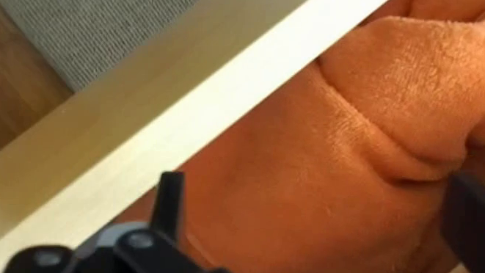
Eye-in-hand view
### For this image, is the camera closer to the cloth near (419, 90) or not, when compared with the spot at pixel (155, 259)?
no

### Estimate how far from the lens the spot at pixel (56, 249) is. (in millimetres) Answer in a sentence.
From where the picture was taken, the spot at pixel (56, 249) is about 110 millimetres away.

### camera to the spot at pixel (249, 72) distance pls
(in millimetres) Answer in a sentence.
The distance between the lens and the spot at pixel (249, 72) is 203 millimetres.

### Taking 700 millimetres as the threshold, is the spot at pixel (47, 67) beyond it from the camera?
yes

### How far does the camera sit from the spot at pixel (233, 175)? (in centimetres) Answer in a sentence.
The camera sees the spot at pixel (233, 175) at a depth of 30.0 centimetres.

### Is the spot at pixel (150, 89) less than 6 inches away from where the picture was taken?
no

